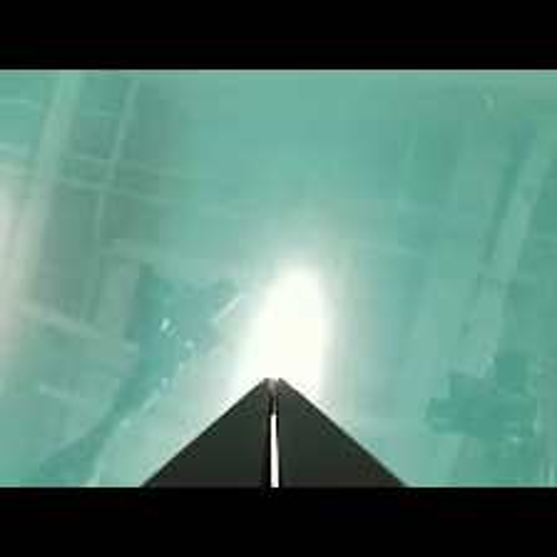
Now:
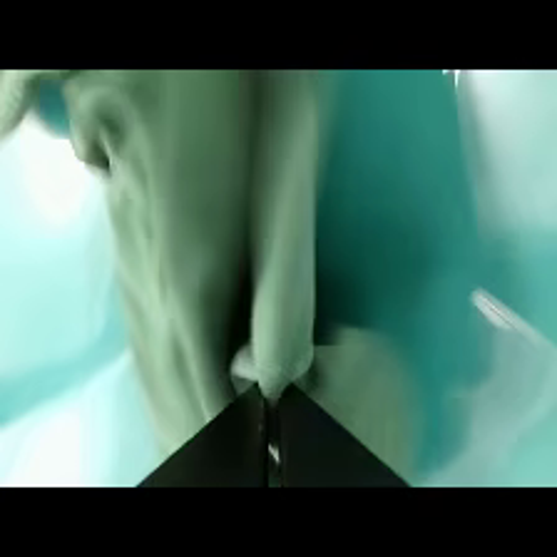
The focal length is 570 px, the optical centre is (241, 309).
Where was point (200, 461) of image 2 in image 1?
on the gripper
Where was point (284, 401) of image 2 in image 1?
on the gripper
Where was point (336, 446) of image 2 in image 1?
on the gripper
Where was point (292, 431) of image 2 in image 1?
on the gripper
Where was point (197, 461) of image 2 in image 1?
on the gripper
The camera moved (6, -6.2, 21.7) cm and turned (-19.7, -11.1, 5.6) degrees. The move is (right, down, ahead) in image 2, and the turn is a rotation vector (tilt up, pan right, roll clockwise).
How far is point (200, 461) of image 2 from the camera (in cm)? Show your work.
Same point in image 1: it moves with the camera, so can't triangulate
Estimated depth ≈ 11.4 cm
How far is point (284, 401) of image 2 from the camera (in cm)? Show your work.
Same point in image 1: it moves with the camera, so can't triangulate
Estimated depth ≈ 14.4 cm
